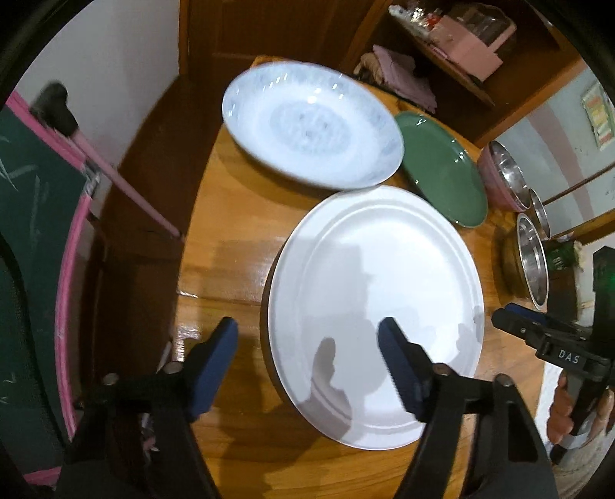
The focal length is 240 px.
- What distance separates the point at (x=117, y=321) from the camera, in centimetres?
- roughly 62.9 cm
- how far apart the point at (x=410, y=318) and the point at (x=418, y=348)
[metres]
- roughly 0.119 m
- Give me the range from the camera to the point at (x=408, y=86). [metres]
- roughly 0.672 m
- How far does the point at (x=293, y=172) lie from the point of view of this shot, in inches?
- roughly 6.1 in
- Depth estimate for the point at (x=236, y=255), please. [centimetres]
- roughly 16.5 cm
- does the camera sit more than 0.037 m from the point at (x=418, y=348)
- yes
